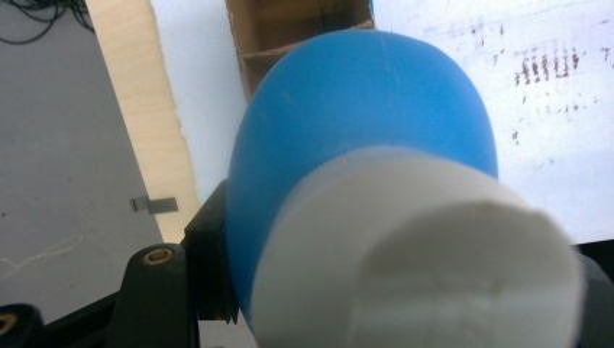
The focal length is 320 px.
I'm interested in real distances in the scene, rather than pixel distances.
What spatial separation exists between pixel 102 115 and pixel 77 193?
32.2 cm

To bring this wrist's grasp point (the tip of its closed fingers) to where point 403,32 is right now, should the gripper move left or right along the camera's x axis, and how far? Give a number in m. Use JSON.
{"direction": "right", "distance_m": 0.103}

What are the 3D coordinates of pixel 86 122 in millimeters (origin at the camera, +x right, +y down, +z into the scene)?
(-781, -183, 1102)

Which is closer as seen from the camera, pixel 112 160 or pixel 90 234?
pixel 112 160

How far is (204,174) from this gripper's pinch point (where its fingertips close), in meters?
0.350

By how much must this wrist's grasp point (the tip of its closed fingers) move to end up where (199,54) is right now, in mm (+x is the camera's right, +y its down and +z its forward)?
(-145, -157, 278)

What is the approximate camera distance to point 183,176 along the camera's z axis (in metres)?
0.441

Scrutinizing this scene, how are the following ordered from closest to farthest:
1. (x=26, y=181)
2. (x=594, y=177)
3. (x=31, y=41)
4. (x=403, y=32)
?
(x=403, y=32), (x=594, y=177), (x=31, y=41), (x=26, y=181)

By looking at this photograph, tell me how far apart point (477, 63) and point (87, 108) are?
121.1 centimetres

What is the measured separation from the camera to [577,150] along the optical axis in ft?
1.277

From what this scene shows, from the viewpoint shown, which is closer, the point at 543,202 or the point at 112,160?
the point at 543,202

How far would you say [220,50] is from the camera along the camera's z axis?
38.9 centimetres

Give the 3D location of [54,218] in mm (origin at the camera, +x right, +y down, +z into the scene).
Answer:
(-971, 168, 1196)

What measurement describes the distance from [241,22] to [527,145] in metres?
0.368

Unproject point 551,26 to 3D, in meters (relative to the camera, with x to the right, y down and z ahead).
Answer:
(0.280, -0.169, 0.358)

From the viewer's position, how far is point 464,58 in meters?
0.369

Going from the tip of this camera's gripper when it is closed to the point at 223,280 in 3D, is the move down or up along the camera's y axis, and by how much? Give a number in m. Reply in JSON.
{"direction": "down", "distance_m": 0.022}

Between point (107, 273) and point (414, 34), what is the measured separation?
139.0 centimetres

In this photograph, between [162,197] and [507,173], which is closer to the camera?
[507,173]

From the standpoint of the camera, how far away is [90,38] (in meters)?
1.036

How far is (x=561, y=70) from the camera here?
0.368 metres

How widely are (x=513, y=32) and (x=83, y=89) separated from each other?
1246 mm

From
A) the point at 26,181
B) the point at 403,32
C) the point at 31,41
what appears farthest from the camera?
the point at 26,181

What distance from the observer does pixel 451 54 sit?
1.212ft

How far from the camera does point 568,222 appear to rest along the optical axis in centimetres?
41.3

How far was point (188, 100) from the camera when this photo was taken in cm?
40.6

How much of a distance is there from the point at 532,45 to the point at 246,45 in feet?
1.091
